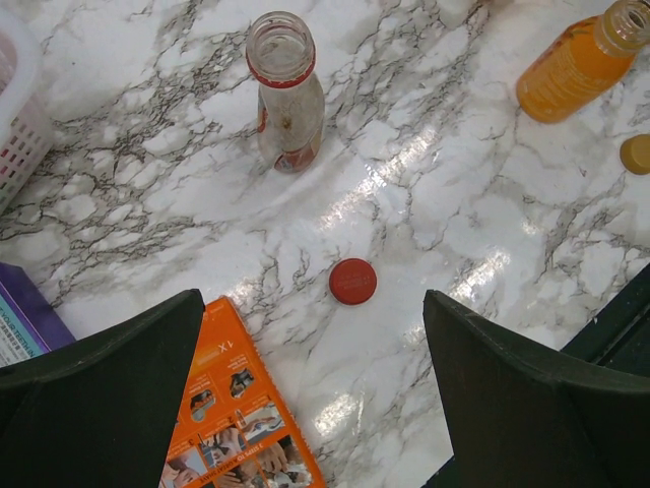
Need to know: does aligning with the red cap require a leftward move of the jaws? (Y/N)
N

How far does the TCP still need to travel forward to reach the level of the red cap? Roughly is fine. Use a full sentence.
Depth-wise, along the approach, the red cap lies in front of the fingers by 12 centimetres.

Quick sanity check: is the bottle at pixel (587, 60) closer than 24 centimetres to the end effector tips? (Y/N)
N

